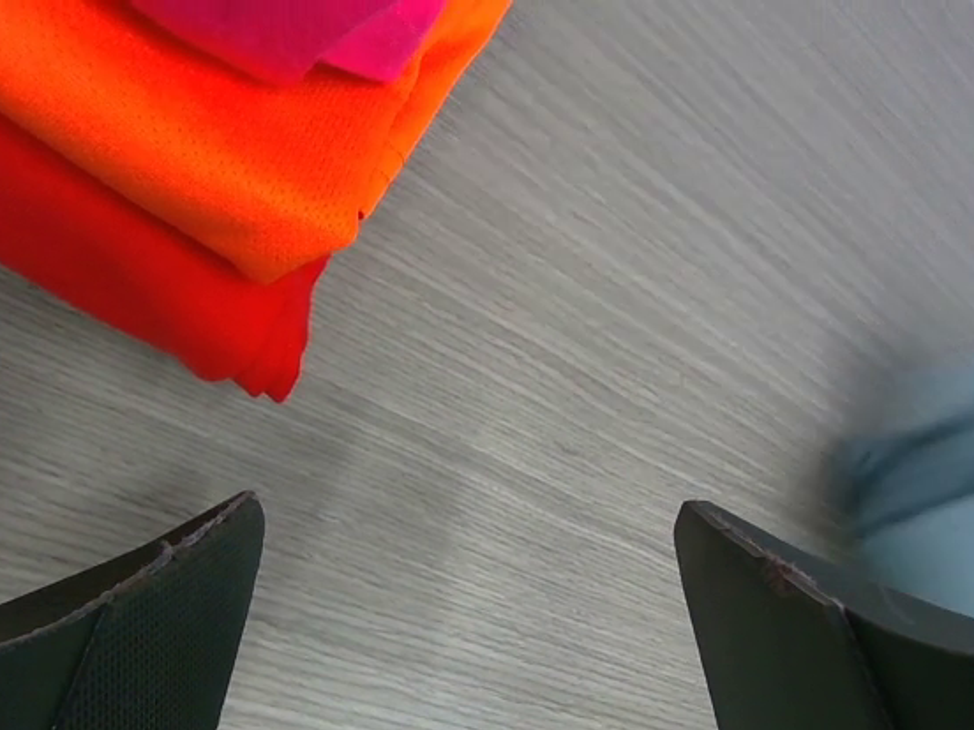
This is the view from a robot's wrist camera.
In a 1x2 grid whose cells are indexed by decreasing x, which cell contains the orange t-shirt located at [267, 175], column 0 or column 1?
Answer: Column 1
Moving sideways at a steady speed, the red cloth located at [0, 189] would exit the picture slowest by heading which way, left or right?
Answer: Right
